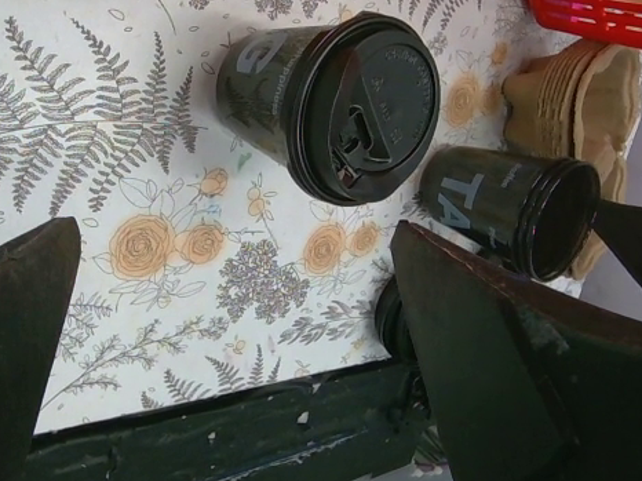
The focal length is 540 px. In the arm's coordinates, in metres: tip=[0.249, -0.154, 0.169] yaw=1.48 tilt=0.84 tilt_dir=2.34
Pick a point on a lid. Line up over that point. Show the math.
Lid: at (372, 99)
Where the gripper would land: (61, 134)
Offset right in the image ≈ 0.105 m
Offset up in the image ≈ 0.022 m
Image right, in the arm's axes = (cos(yaw), sin(yaw)) = (cos(1.48), sin(1.48)) = (0.091, 0.996)
Image up, in the arm's axes = (-sin(yaw), cos(yaw)) = (-0.996, 0.091)
Move = offset right × image right + offset up × image up = 0.105 × (0.091, 0.996) + 0.022 × (-0.996, 0.091) = (-0.012, 0.107) m
Target = tip + move = (0.249, -0.154) + (-0.012, 0.107) = (0.237, -0.047) m
Distance to move = √((-0.012)² + 0.107²) = 0.108 m
Lined up before moving (within 0.02 m)? 0.108 ≥ 0.02, so no
